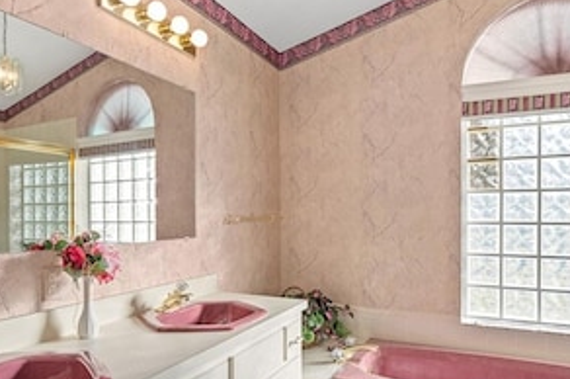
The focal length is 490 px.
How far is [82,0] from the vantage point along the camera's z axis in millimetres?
1910

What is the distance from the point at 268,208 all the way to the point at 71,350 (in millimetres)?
1941

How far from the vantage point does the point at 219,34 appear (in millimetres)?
2822

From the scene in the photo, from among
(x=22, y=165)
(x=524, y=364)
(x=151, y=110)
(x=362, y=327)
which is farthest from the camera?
(x=362, y=327)

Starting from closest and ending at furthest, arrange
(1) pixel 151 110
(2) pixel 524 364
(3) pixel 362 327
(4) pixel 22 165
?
1. (4) pixel 22 165
2. (1) pixel 151 110
3. (2) pixel 524 364
4. (3) pixel 362 327

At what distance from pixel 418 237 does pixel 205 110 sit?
1518mm

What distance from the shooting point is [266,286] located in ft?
10.7

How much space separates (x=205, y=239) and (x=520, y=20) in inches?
87.2

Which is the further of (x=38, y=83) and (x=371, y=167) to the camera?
(x=371, y=167)

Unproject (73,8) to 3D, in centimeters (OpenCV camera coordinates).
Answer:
(-80, -67, 186)

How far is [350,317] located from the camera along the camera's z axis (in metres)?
3.22

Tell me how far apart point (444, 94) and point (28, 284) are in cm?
248

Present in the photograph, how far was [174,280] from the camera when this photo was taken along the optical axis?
2.37 metres

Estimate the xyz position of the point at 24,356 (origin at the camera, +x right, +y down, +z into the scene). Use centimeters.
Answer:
(-78, 50, 141)

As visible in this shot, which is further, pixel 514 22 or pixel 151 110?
pixel 514 22

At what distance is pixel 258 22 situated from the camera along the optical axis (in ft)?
10.1

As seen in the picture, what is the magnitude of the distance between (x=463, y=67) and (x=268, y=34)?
4.02 feet

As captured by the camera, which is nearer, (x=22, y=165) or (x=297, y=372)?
(x=22, y=165)

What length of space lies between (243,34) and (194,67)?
2.01 feet

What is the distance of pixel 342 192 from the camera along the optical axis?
3299 millimetres

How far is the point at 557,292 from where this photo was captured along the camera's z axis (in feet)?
9.32

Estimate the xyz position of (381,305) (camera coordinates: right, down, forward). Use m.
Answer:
(0.62, 0.76, 3.16)

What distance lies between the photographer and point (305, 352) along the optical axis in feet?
9.55
